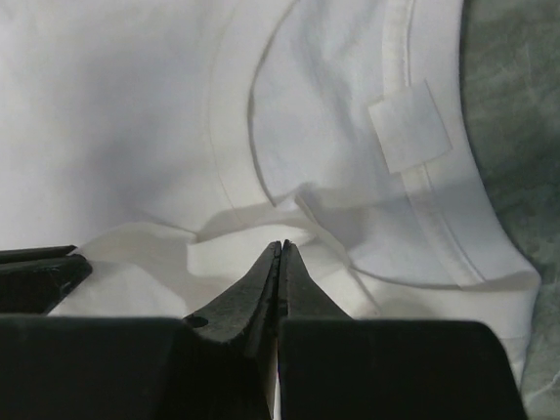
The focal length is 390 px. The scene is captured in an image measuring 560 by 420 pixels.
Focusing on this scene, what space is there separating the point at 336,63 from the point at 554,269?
12.7 cm

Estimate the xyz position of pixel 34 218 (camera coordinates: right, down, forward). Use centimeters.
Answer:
(-16.8, 0.6, 26.9)

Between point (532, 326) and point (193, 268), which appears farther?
point (193, 268)

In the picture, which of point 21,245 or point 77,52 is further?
point 21,245

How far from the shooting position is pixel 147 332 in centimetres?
3.4

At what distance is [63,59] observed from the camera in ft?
0.705

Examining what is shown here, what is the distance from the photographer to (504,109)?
0.145 m

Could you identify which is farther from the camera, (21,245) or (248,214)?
(21,245)

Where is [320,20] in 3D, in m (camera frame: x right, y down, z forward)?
(0.017, -0.080, 0.159)

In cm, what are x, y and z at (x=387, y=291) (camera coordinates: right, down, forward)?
(5.3, 4.0, 18.8)

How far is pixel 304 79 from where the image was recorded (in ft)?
0.555

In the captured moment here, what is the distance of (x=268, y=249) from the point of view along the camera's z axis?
0.451 ft

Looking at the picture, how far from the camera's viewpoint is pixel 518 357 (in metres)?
0.175

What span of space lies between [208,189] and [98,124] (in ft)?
0.250

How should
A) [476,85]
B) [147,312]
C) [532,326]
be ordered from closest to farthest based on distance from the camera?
[476,85]
[532,326]
[147,312]

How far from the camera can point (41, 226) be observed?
269 millimetres

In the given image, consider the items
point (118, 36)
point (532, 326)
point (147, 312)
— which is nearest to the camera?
point (532, 326)

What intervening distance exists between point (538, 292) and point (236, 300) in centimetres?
14.3

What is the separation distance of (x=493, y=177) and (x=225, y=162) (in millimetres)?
125

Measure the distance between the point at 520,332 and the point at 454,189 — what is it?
0.244 ft

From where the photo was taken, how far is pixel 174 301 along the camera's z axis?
22.9cm

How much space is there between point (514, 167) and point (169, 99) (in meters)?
0.164

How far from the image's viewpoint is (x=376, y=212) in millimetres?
177
